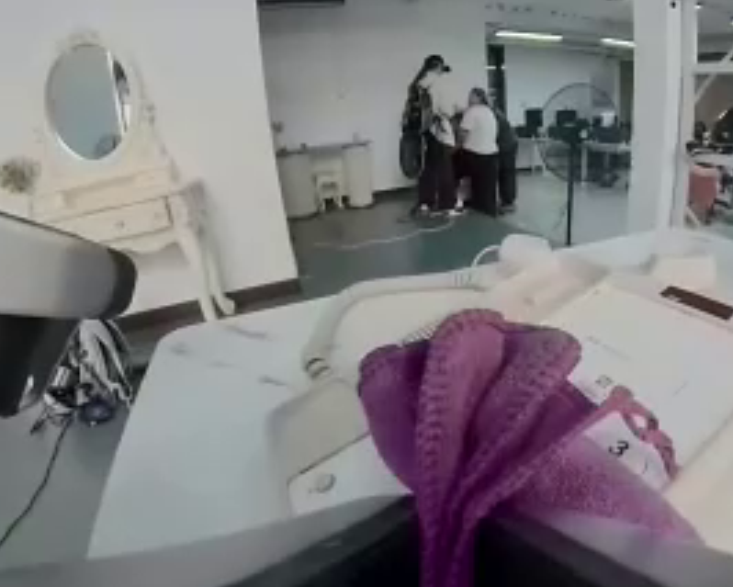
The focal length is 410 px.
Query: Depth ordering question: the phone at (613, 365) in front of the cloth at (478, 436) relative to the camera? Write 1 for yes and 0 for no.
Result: 0
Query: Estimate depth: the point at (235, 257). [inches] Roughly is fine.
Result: Depth: 95 in.
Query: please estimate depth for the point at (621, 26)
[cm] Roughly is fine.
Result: Approximately 425 cm.
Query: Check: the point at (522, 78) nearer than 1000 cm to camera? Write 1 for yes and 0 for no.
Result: 1
